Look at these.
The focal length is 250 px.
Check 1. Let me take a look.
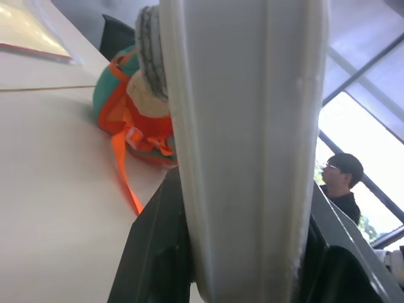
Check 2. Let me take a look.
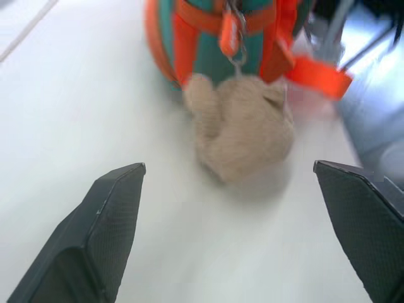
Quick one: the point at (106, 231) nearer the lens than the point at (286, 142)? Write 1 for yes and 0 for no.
1
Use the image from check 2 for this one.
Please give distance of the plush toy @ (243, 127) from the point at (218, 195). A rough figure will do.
6 cm
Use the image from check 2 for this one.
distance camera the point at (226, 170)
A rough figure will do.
18 cm
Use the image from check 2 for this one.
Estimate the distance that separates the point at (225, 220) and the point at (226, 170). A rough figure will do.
4 cm
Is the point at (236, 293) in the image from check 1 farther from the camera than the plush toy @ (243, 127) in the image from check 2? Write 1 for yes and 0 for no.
0
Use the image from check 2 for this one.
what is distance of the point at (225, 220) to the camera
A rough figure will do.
19 cm
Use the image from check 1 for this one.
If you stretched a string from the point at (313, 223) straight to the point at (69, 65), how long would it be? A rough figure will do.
46 cm
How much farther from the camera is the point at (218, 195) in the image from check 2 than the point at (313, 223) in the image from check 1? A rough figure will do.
14 cm
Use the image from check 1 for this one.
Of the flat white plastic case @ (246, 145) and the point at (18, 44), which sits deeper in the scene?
the point at (18, 44)
